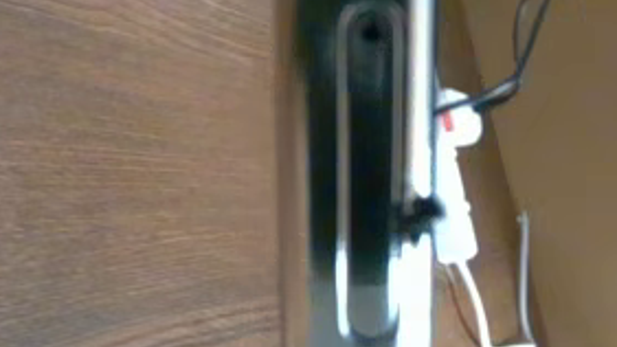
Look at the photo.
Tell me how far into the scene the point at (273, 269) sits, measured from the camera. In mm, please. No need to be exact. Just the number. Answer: 392
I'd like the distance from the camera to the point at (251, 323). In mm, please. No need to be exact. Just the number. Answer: 359
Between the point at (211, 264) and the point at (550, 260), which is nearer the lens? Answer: point at (211, 264)
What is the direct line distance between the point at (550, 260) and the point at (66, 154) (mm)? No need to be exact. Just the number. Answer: 817
